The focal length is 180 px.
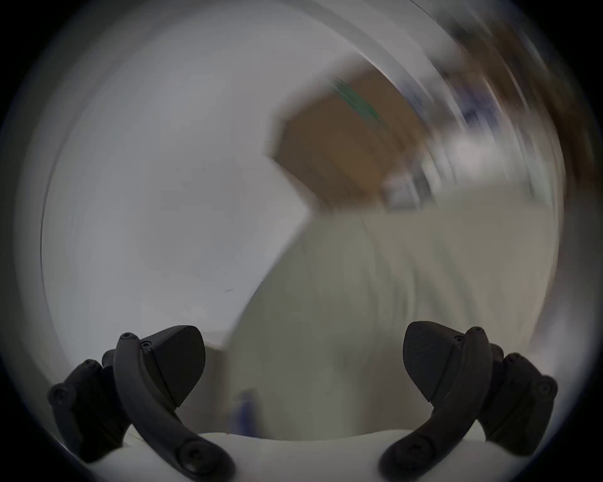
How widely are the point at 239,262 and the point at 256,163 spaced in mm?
676

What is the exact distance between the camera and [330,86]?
495mm

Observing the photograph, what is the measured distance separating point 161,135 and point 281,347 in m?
1.456

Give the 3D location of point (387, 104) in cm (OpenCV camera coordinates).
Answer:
(36.8, -58.4, 55.4)

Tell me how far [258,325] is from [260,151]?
42.50 inches

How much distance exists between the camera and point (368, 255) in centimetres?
46.1

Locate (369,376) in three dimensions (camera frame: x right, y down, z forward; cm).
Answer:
(13.7, 27.1, 27.6)

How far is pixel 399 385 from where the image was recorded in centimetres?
21.6

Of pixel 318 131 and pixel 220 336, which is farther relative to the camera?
pixel 220 336

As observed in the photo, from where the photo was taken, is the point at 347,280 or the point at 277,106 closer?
the point at 347,280

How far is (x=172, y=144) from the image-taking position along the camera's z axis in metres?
0.878

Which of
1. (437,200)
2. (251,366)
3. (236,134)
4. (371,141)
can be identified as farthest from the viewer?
(236,134)

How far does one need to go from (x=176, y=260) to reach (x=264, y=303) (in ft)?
2.268

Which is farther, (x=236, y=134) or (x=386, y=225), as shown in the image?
(x=236, y=134)

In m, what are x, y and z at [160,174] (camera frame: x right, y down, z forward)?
(-0.944, -0.448, 0.900)

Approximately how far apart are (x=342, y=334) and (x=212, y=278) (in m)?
1.052

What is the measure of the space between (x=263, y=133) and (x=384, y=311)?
119.3cm

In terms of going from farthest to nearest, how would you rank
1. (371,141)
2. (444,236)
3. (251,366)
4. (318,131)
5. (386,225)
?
(251,366) → (371,141) → (318,131) → (386,225) → (444,236)

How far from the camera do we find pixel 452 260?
9.84 inches

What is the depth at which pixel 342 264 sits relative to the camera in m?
0.541

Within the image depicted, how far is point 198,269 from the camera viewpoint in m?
1.109

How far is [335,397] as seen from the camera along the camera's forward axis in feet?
1.001

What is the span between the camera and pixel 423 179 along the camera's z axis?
16.39 inches
